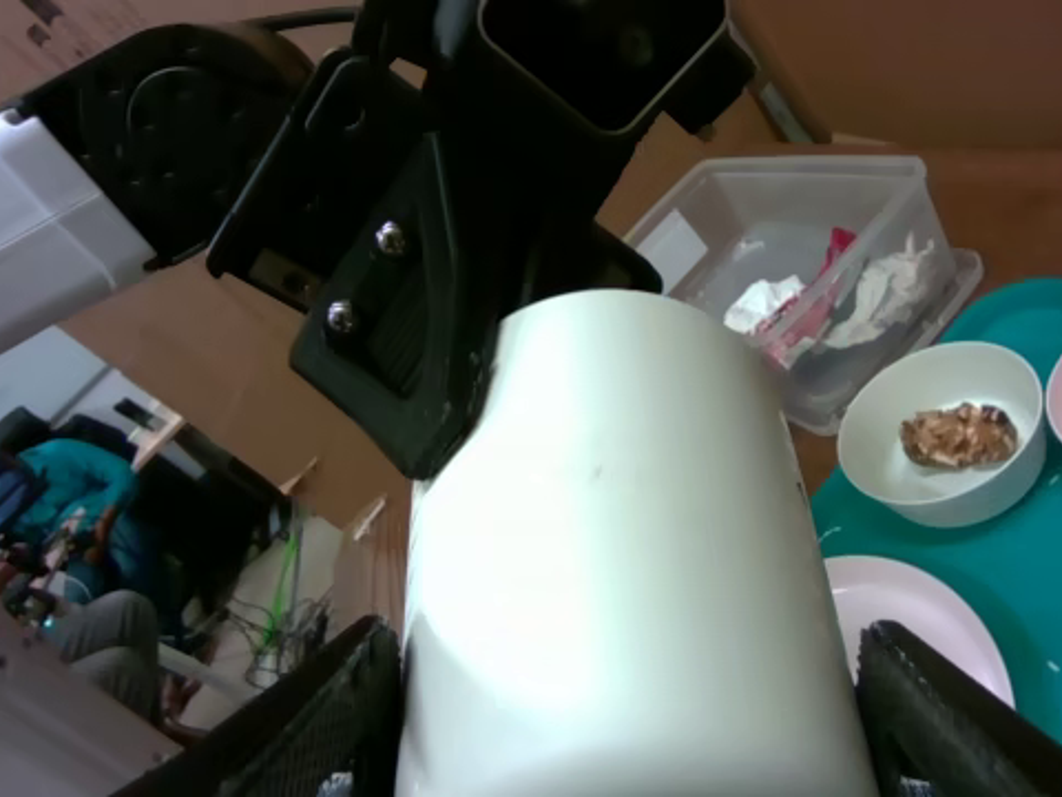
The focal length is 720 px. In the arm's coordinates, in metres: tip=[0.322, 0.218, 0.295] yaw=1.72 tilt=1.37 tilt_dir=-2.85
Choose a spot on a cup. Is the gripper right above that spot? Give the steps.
Cup: at (616, 510)
Spot straight below the gripper: (627, 658)
Offset right in the picture ≈ 0.009 m
Offset up in the picture ≈ 0.011 m
Picture right, in the arm's axes = (cos(yaw), sin(yaw)) = (cos(1.72), sin(1.72)) = (-0.149, 0.989)
Picture up, in the arm's axes = (-sin(yaw), cos(yaw)) = (-0.989, -0.149)
Move = offset right × picture right + offset up × picture up = 0.009 × (-0.149, 0.989) + 0.011 × (-0.989, -0.149) = (-0.012, 0.007) m
Goal = tip + move = (0.322, 0.218) + (-0.012, 0.007) = (0.310, 0.225) m
Distance to move = √((-0.012)² + 0.007²) = 0.014 m
Lined up (within 0.02 m)? 0.014 < 0.02, so yes
